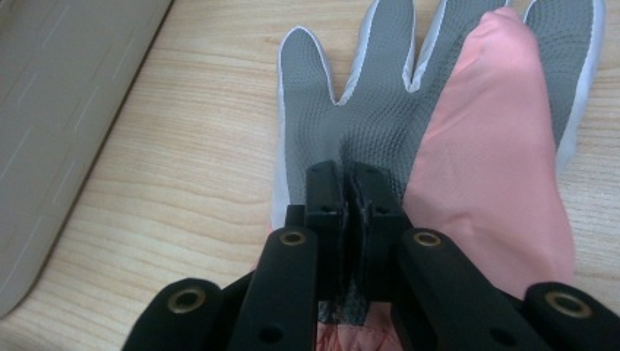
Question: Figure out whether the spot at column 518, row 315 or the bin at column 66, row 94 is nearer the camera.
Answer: spot at column 518, row 315

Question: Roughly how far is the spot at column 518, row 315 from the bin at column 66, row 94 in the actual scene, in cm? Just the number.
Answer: 20.5

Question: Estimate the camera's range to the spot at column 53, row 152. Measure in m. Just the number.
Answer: 0.161

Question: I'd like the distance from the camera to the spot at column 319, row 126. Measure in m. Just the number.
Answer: 0.113

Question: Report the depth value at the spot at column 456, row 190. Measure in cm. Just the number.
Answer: 9.7

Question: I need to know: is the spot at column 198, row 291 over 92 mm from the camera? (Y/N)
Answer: N.

